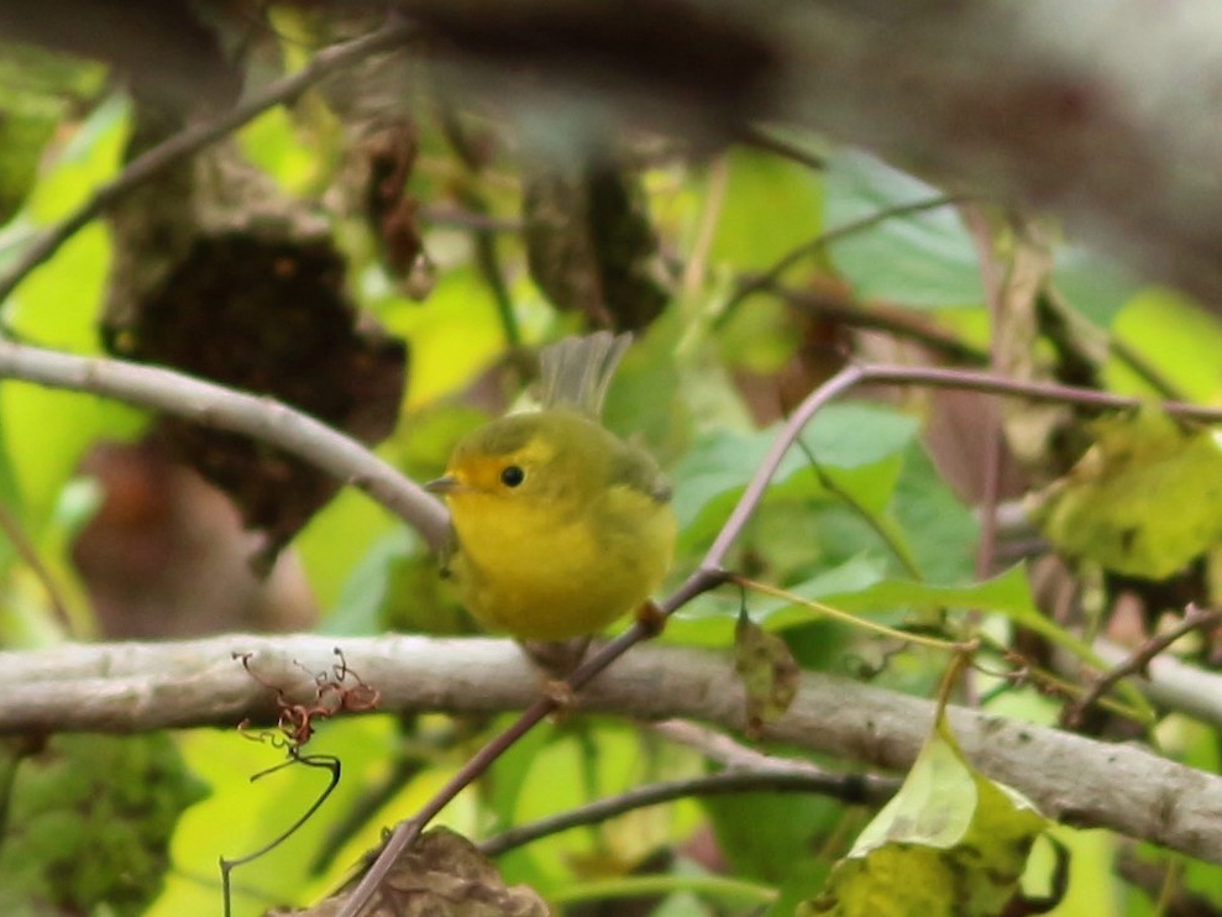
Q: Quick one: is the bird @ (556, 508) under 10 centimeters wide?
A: Yes.
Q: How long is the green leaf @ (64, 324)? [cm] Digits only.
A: 12.6
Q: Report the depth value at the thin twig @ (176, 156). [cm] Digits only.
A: 63.9
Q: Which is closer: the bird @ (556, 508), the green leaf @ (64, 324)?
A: bird
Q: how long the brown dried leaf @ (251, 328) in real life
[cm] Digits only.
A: 9.9
